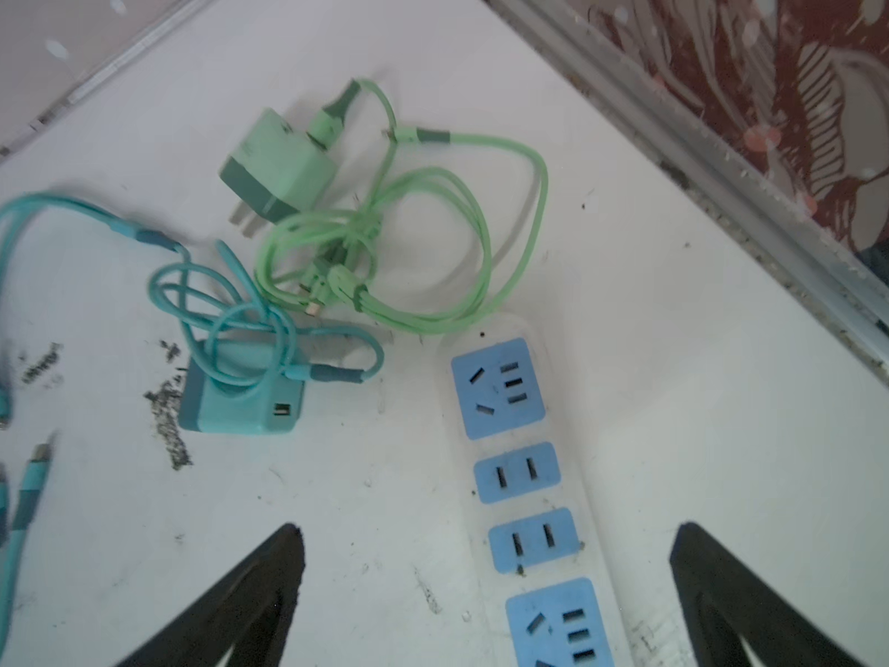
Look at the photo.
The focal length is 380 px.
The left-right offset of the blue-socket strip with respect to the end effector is 0.4 in to the right.
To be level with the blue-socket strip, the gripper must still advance 2.1 in.
